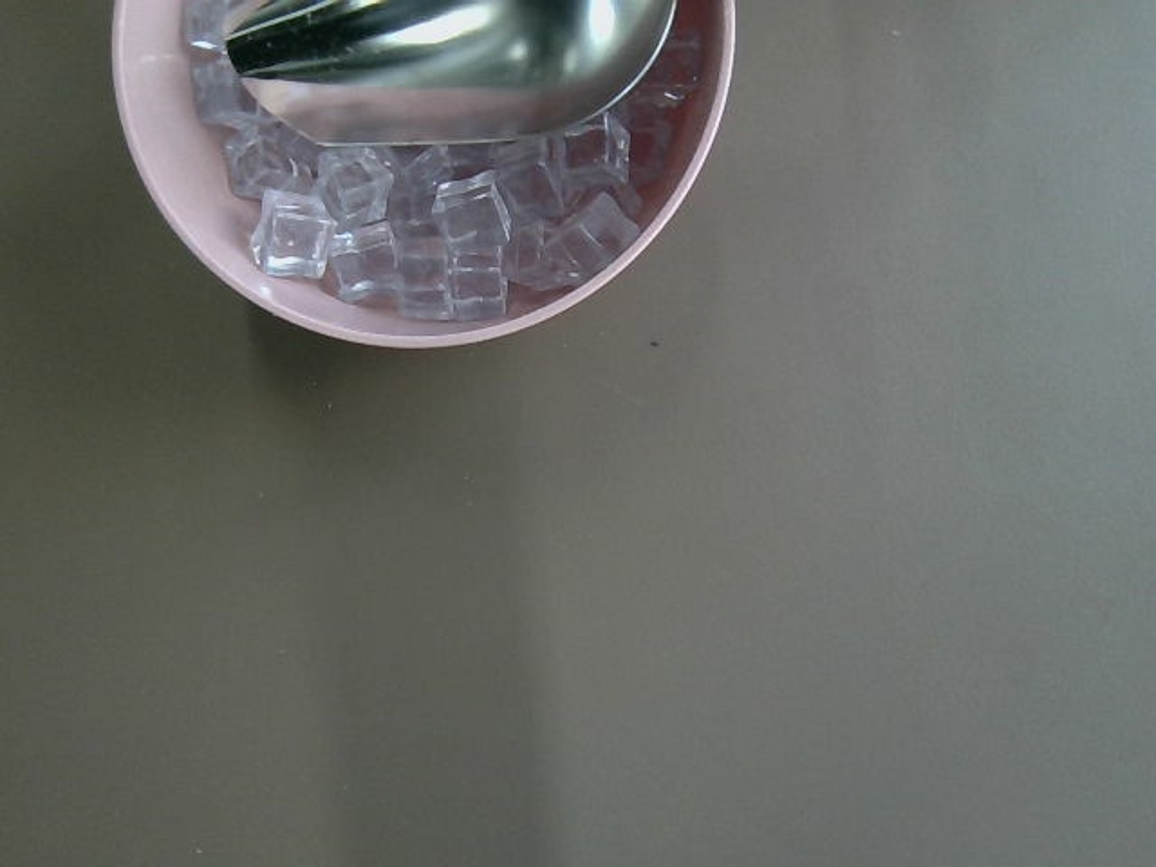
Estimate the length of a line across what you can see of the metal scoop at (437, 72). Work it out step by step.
True size ~ 13.4 cm
Edge pixels: (241, 72), (643, 72)
Apparent size = 643 - 241 = 402 px
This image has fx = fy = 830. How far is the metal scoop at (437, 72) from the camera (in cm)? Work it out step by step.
Depth = focal length * true size / apparent size = 830 * 13.4 / 402 = 27.7 cm
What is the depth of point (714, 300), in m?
0.354
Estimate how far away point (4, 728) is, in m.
0.371
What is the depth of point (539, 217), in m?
0.298
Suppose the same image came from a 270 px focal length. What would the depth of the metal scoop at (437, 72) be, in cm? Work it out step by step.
Depth = focal length * true size / apparent size = 270 * 13.4 / 402 = 9.0 cm
